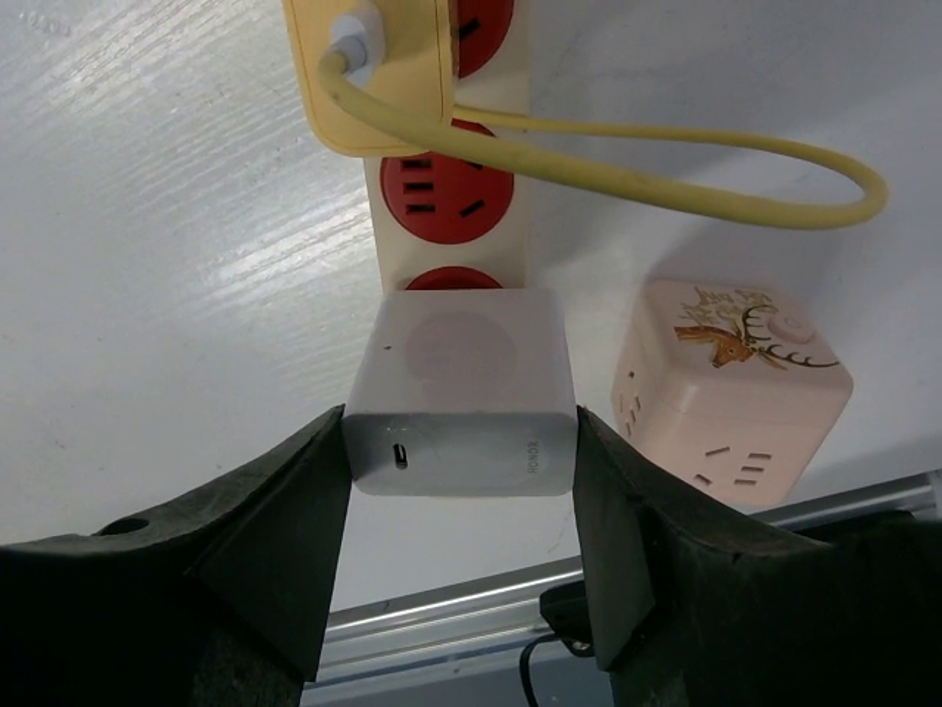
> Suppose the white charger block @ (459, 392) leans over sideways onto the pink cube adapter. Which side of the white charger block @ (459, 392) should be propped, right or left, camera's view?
right
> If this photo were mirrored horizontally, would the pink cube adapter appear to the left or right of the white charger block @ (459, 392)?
left
